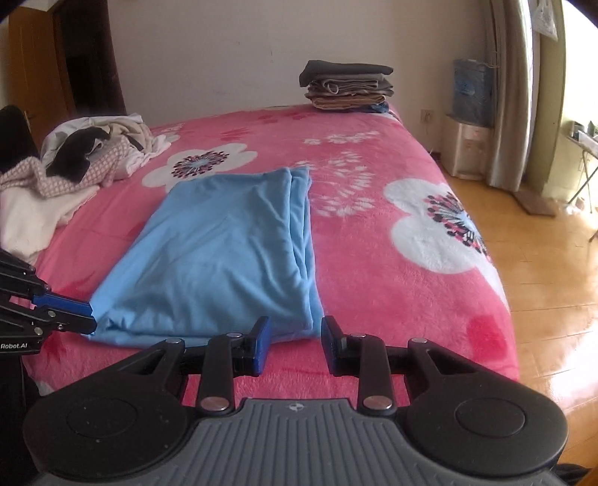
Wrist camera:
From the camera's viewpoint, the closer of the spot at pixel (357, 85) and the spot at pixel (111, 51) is the spot at pixel (357, 85).
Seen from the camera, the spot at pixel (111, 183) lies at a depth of 0.53 meters.
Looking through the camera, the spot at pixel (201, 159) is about 0.56 meters away.
